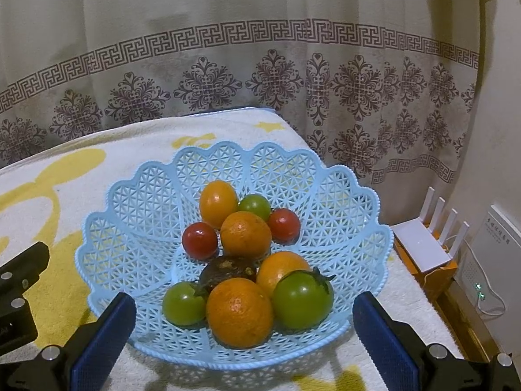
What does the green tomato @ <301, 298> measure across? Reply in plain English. Best guess: 3.3 cm.
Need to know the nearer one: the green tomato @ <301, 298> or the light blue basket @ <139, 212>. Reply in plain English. It looks like the green tomato is nearer.
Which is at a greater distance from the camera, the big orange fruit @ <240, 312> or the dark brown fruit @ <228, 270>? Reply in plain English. It's the dark brown fruit.
